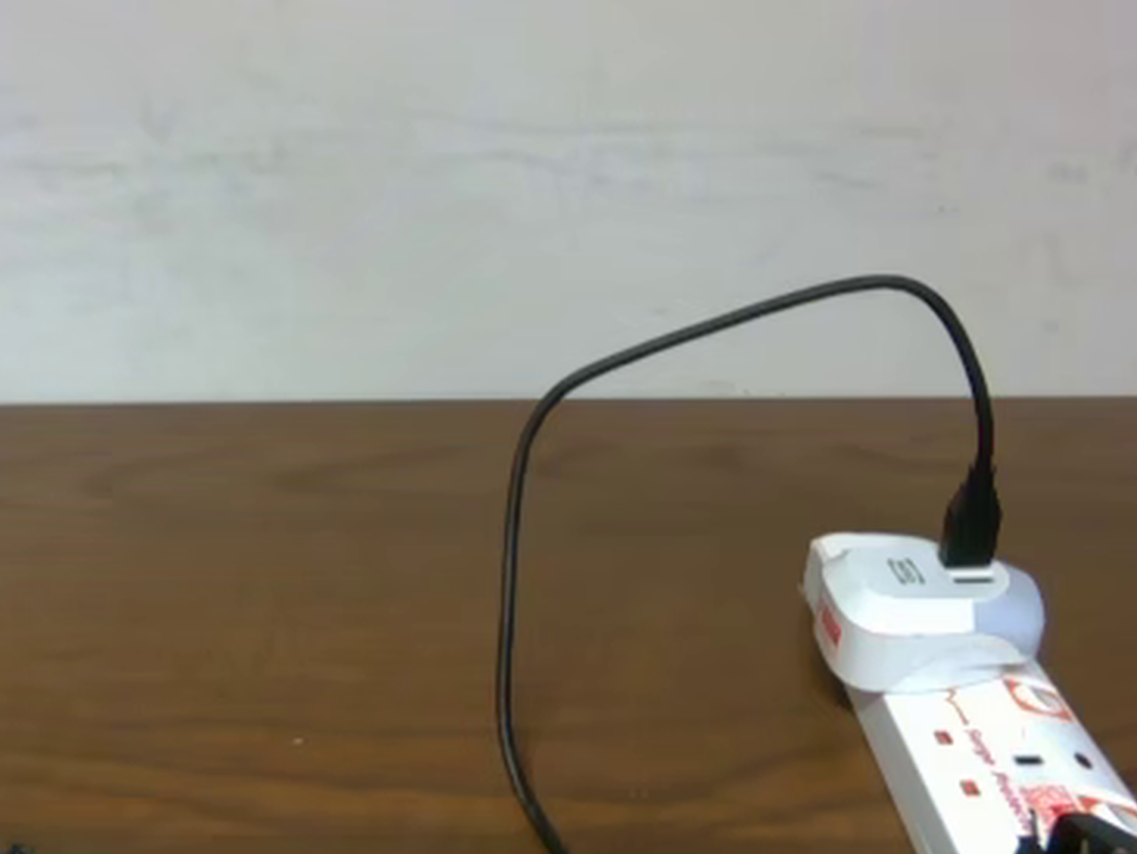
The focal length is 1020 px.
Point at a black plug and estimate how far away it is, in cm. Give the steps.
Position in the image: (970, 528)
Endpoints: (963, 568), (982, 464)
Size in the image = sqrt((982 - 963)^2 + (568 - 464)^2) = 106 px
Actual size ≈ 3.6 cm
Depth = focal length * actual size / size in the image = 1020 * 3.6 / 106 = 34.6 cm
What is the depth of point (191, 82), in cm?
52.7
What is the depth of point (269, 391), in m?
0.615
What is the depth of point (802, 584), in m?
0.425
